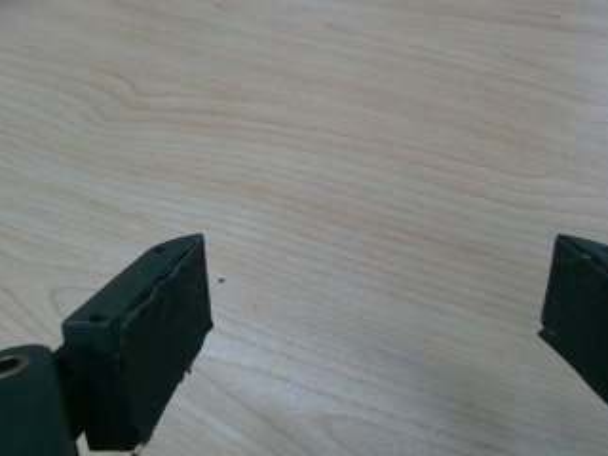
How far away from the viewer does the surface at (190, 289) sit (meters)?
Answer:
0.088 m
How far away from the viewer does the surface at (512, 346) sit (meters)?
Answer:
0.132 m
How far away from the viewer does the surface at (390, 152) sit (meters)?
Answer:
0.194 m
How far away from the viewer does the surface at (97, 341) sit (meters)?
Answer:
0.063 m
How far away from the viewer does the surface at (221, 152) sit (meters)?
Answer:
0.207 m
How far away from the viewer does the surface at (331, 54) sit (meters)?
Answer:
0.252 m
